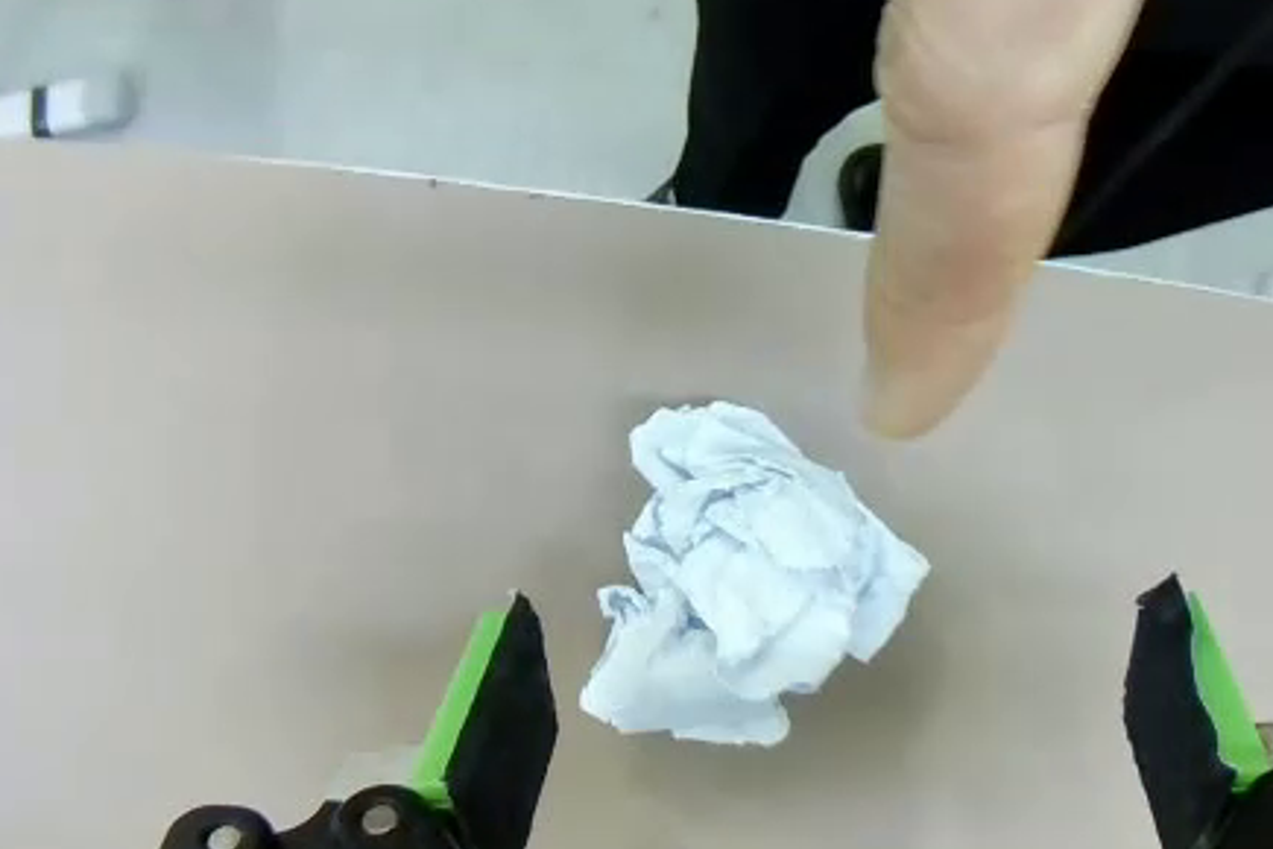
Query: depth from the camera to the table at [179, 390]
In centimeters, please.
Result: Close to 17.6 centimeters.
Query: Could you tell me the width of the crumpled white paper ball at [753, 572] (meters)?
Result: Somewhere near 0.047 meters.
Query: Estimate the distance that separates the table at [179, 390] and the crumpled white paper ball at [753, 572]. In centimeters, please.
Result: Around 11.2 centimeters.
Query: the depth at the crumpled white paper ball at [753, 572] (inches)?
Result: It's about 6.2 inches away.
